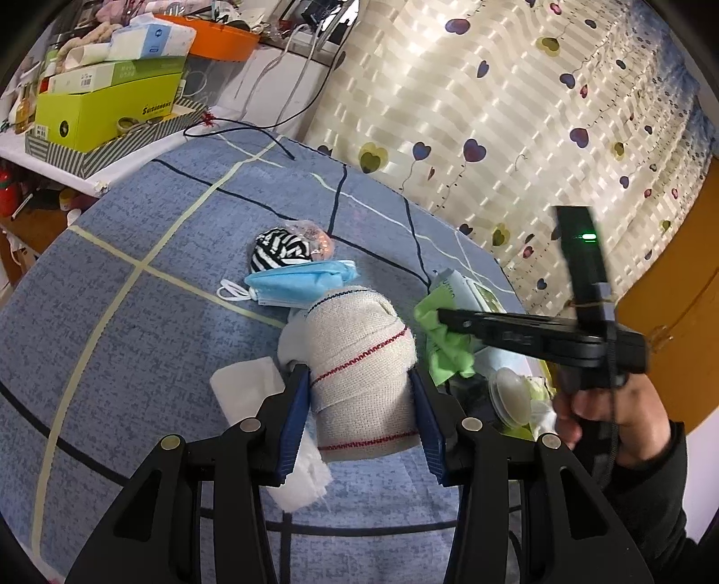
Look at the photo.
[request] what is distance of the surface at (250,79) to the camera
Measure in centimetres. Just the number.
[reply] 48.9
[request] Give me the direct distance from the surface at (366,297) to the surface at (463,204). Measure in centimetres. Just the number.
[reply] 71.3
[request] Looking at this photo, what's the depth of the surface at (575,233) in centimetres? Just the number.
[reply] 12.9
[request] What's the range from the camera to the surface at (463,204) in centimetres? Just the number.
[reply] 70.7
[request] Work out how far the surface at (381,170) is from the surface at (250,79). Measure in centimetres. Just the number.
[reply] 42.6
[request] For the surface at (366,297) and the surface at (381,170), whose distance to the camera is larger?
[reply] surface at (381,170)
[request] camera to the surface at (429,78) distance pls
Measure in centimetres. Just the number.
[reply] 44.7
